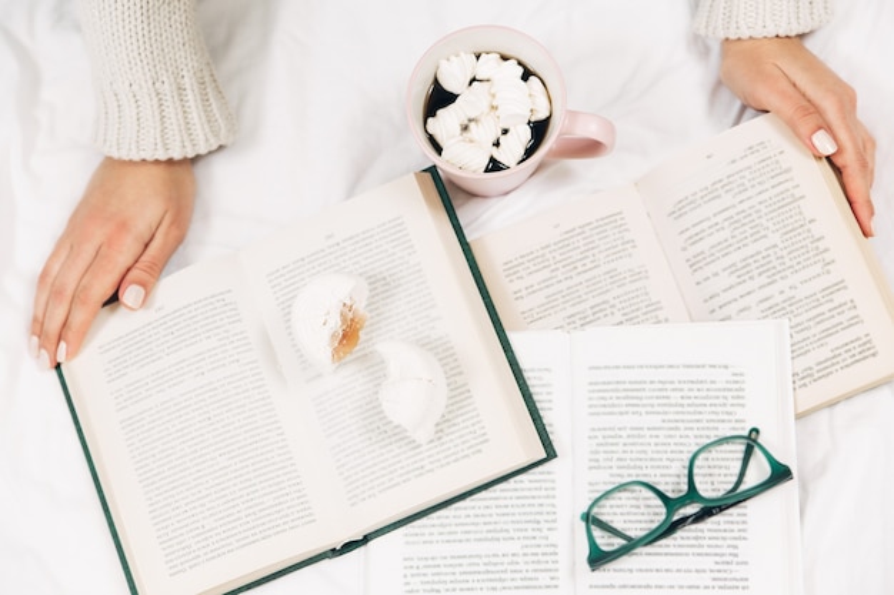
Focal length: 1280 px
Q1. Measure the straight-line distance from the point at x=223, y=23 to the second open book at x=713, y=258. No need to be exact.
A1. 362 mm or so.

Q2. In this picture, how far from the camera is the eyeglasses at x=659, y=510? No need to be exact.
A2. Roughly 787 mm from the viewpoint.

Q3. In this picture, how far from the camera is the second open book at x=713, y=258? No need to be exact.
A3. It's roughly 808 mm from the lens.

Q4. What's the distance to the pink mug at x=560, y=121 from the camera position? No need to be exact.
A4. 740 mm from the camera.

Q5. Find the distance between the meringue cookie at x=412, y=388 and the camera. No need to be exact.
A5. About 764 mm.

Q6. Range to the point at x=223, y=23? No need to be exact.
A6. About 865 mm.

